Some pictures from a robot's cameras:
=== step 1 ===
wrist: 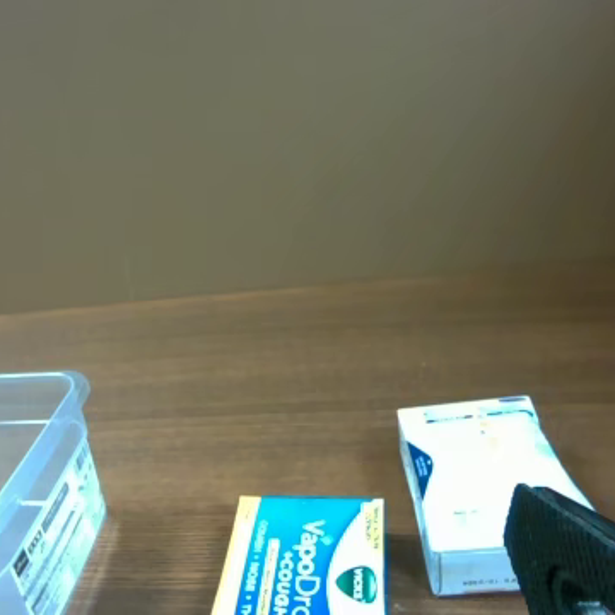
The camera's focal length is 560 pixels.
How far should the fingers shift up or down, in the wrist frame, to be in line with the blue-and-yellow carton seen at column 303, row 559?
15.3 cm down
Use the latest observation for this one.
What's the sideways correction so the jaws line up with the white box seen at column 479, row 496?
10.9 cm to the right
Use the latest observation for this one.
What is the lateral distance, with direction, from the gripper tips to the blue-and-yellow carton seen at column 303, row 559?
2.2 cm to the right
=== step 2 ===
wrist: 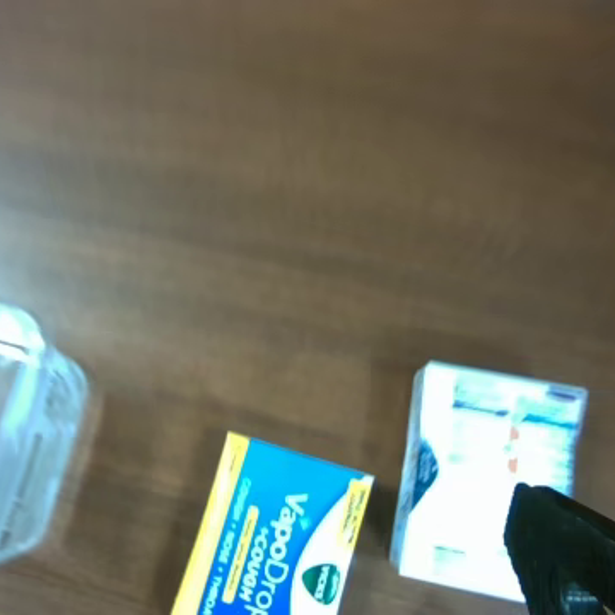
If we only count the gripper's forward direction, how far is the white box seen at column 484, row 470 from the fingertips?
14.3 cm
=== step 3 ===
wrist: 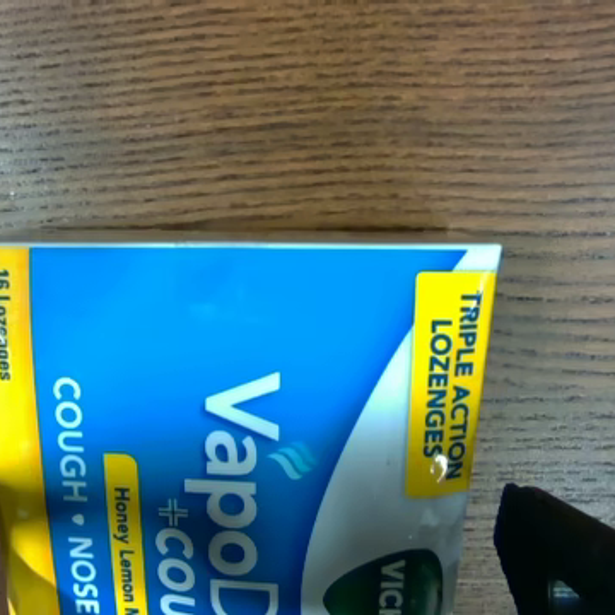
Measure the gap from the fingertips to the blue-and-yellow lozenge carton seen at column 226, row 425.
2.1 cm
